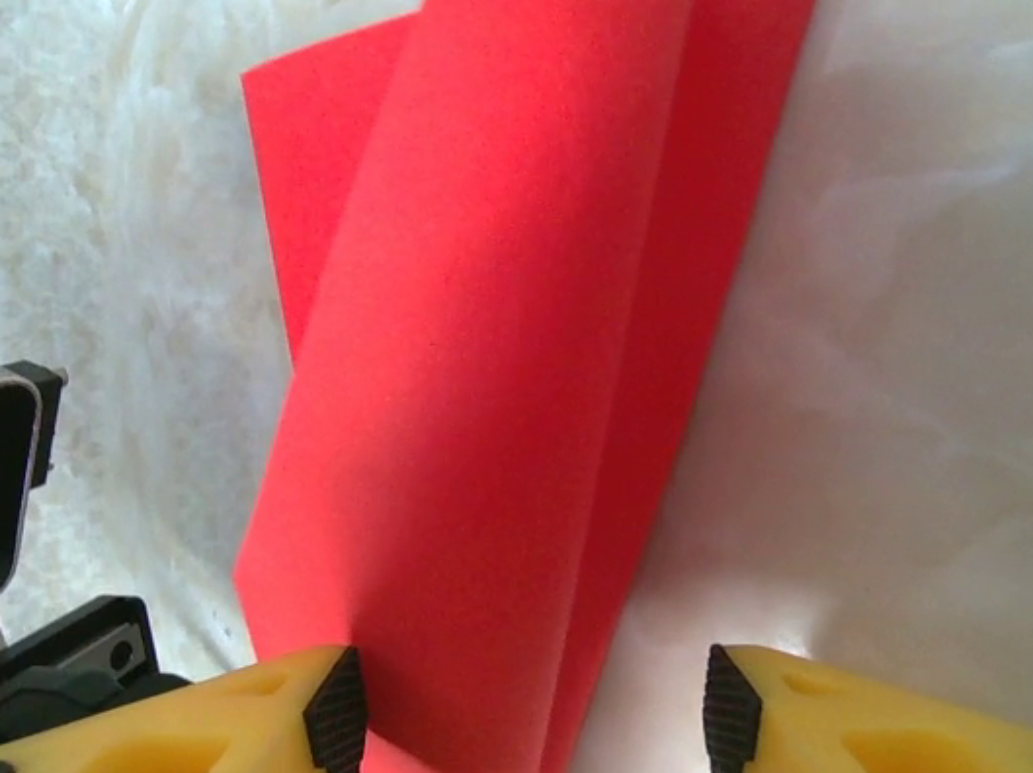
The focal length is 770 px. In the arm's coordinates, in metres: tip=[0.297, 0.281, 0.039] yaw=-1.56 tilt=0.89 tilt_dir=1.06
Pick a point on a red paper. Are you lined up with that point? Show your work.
Red paper: at (459, 451)
Spot straight below the gripper: (550, 677)
Offset right in the image ≈ -0.006 m
Offset up in the image ≈ 0.028 m
Image right, in the arm's axes = (cos(yaw), sin(yaw)) = (cos(-1.56), sin(-1.56)) = (0.011, -1.000)
Image up, in the arm's axes = (-sin(yaw), cos(yaw)) = (1.000, 0.011)
Move = offset right × image right + offset up × image up = -0.006 × (0.011, -1.000) + 0.028 × (1.000, 0.011) = (0.028, 0.006) m
Target = tip + move = (0.297, 0.281) + (0.028, 0.006) = (0.325, 0.287) m
Length of the move = √(0.028² + 0.006²) = 0.029 m
Lined up (within 0.02 m)? 0.029 ≥ 0.02, so no
